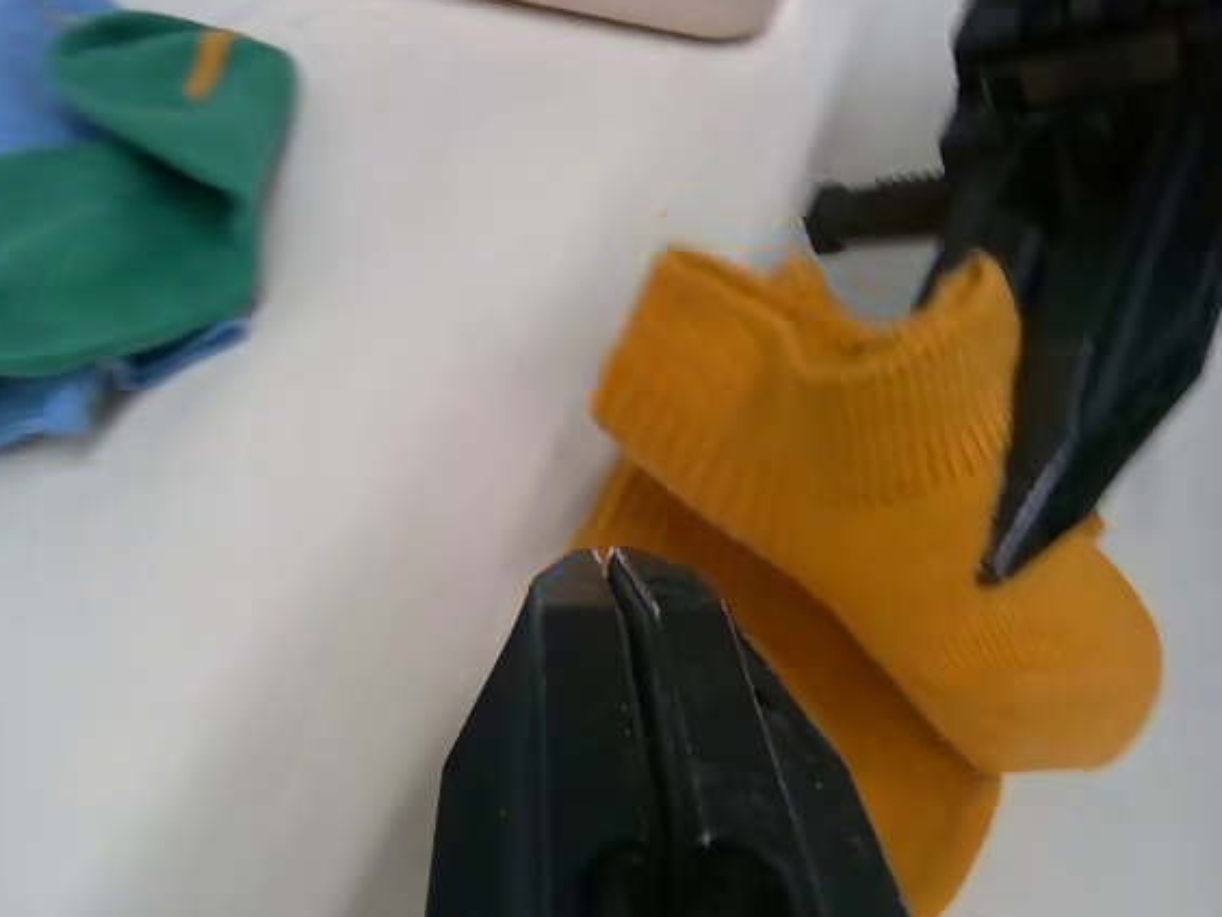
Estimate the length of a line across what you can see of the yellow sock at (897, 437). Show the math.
Physical size ~ 8.7 cm
Edges: (691, 254), (1158, 668)
Size in pixels = sqrt((1158 - 691)**2 + (668 - 254)**2) = 624 px
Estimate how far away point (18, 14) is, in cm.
27.1
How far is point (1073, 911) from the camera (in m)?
0.143
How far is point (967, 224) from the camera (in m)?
0.126
